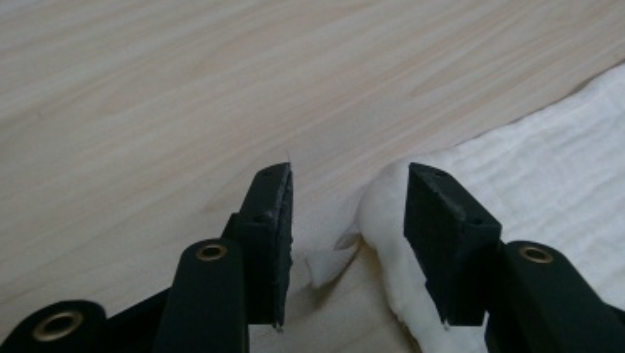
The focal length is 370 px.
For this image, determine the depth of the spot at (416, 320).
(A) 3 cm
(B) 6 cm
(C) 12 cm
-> (C)
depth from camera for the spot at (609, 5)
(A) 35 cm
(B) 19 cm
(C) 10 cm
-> (B)
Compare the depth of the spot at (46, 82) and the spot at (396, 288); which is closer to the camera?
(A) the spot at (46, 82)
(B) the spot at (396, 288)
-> (B)
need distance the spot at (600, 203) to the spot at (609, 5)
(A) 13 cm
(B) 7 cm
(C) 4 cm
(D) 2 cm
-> (A)
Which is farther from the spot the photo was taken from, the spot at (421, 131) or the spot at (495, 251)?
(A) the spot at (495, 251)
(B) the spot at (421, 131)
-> (B)
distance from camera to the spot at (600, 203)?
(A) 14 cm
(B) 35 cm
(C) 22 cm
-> (A)
